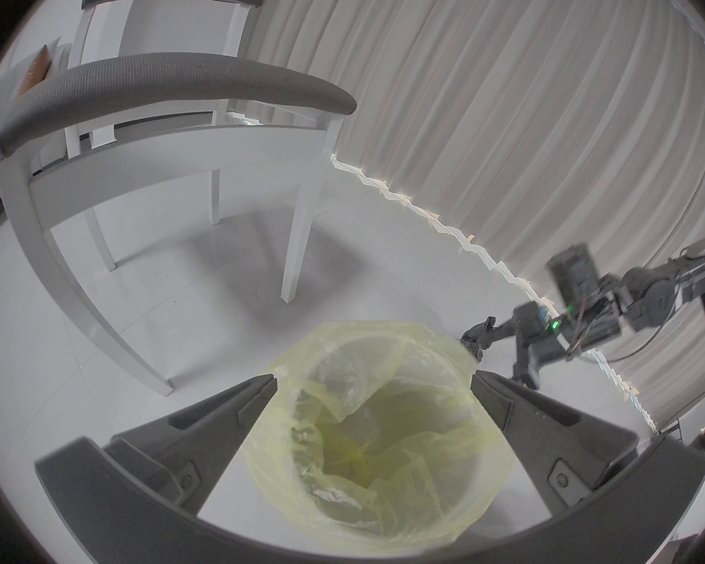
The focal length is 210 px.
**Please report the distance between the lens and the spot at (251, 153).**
Roughly 0.187 metres.

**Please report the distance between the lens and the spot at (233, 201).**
Roughly 0.701 metres.

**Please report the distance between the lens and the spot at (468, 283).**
Roughly 0.884 metres.

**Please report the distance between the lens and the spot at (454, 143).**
Roughly 0.905 metres.

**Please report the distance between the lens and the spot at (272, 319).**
Roughly 0.472 metres.

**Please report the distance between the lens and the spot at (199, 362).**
Roughly 0.351 metres.

